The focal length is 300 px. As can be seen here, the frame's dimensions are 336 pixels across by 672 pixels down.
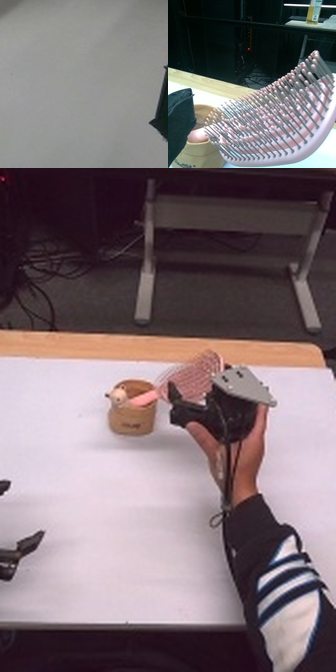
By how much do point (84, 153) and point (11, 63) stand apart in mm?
106

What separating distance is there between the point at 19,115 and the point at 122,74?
0.082 meters

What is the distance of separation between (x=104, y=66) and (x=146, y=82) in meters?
0.034

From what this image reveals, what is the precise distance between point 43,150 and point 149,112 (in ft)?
0.237

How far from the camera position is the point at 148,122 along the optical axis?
19.7cm

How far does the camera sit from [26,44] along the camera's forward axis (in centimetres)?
26.4

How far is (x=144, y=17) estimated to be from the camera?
0.951 ft

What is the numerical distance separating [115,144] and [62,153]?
0.032m

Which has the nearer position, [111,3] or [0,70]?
[0,70]

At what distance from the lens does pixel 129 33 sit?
0.887ft

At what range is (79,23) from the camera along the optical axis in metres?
0.287

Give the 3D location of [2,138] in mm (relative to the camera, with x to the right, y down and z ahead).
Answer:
(-52, 35, 184)

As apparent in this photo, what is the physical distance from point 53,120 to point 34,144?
2.2 cm

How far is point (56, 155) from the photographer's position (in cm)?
17.6

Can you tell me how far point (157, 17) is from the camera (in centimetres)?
28.9

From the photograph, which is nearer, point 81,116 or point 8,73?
point 81,116

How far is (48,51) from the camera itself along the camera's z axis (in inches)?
10.03

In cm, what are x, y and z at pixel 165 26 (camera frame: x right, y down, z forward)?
(6.7, -4.9, 27.7)

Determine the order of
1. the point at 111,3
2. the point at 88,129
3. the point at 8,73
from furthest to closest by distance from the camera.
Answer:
the point at 111,3 > the point at 8,73 > the point at 88,129

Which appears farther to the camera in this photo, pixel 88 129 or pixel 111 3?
pixel 111 3

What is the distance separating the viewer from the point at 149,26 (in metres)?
0.278

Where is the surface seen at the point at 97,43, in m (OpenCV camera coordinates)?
(0.010, -0.035, 0.262)

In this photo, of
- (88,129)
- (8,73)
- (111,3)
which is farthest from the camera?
(111,3)
